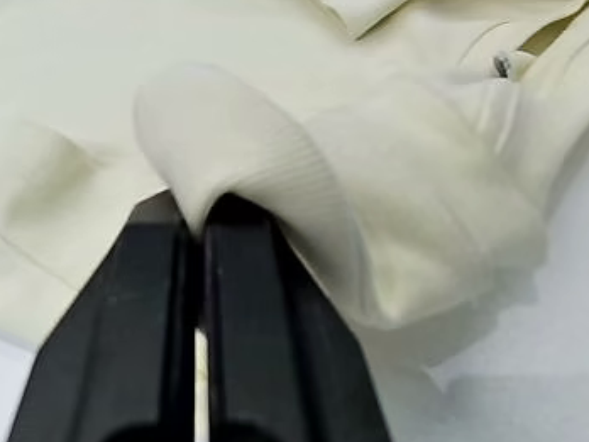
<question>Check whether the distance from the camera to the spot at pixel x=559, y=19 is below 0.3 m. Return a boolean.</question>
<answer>true</answer>
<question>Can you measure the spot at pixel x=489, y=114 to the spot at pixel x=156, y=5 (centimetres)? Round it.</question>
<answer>20 cm</answer>
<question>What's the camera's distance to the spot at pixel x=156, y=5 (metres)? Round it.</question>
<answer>0.28 m</answer>
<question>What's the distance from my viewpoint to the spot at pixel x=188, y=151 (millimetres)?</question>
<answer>80 mm</answer>
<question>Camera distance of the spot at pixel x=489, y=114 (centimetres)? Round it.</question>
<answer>16 cm</answer>
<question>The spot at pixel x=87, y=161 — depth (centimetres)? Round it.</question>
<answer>18 cm</answer>
